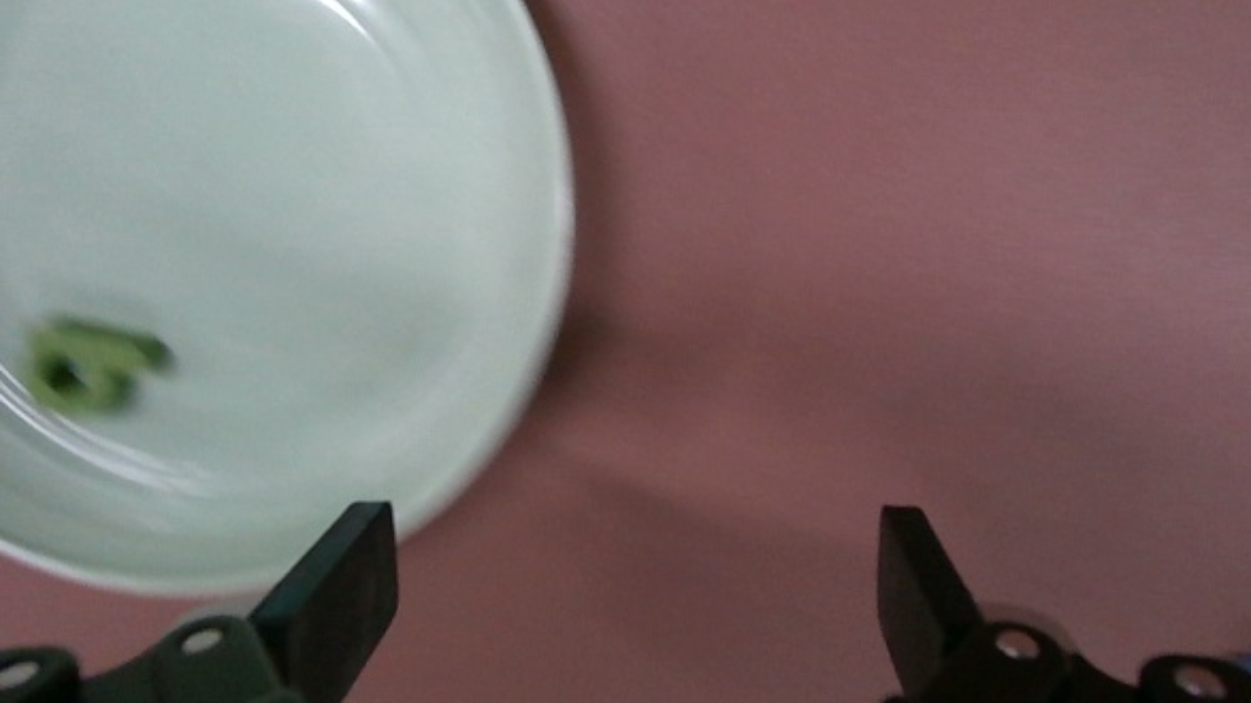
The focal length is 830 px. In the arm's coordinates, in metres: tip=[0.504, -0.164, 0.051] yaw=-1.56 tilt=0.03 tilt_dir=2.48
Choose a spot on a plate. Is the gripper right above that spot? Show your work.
Plate: pixel (286, 145)
Where the gripper would land: (654, 450)
Error right in the picture ≈ -0.091 m
Error up in the picture ≈ 0.083 m
Picture right, in the arm's axes = (cos(yaw), sin(yaw)) = (cos(-1.56), sin(-1.56)) = (0.011, -1.000)
Picture up, in the arm's axes = (-sin(yaw), cos(yaw)) = (1.000, 0.011)
Move = error right × picture right + error up × picture up = -0.091 × (0.011, -1.000) + 0.083 × (1.000, 0.011) = (0.082, 0.092) m
New position = tip + move = (0.504, -0.164) + (0.082, 0.092) = (0.586, -0.072) m
Length of the move = √(0.082² + 0.092²) = 0.123 m
Lined up (within 0.02 m)? 0.123 ≥ 0.02, so no
